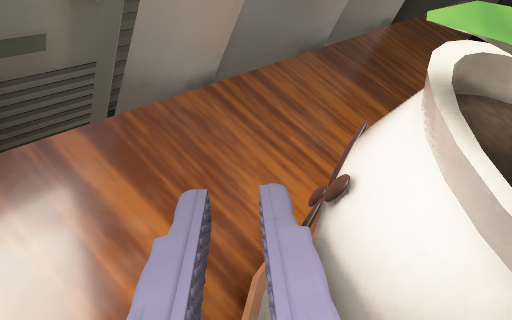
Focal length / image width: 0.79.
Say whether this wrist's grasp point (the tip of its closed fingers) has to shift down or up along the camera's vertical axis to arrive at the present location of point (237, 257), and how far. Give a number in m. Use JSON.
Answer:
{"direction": "down", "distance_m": 0.032}

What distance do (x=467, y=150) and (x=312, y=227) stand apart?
0.242ft

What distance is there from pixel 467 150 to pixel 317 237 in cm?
6.2

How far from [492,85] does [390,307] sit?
10.1cm

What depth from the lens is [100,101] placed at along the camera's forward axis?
41.9 cm

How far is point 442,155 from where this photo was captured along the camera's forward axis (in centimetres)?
9.1

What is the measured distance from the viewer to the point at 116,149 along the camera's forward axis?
232mm

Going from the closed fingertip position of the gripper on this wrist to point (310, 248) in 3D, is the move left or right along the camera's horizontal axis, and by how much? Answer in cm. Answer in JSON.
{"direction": "right", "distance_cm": 2.4}

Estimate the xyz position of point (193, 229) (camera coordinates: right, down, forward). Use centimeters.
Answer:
(-2.0, 2.3, 13.2)

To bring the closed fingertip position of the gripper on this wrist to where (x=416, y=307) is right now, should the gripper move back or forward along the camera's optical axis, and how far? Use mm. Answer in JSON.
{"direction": "back", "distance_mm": 78}

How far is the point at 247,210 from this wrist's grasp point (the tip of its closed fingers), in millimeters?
69

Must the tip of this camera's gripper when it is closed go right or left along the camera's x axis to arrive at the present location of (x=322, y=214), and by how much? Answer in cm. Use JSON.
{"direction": "right", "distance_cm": 3.1}

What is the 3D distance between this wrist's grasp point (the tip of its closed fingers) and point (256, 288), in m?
0.042

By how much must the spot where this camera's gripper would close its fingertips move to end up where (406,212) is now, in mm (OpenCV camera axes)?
(44, -6, -70)

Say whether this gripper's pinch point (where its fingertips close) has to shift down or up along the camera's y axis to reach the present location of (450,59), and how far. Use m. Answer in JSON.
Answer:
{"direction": "up", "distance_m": 0.048}

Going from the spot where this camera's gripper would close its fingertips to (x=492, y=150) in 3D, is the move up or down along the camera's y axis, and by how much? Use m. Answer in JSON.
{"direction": "up", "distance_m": 0.021}

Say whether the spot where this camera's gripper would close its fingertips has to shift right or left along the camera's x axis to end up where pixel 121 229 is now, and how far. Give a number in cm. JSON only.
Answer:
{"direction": "left", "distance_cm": 5.7}

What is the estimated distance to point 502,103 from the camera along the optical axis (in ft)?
0.508

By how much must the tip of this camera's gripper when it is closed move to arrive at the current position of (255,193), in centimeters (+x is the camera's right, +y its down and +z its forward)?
(0.8, 0.2, 8.0)

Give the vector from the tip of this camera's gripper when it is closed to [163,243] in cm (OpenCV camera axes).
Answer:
(-1.9, 0.7, -4.3)
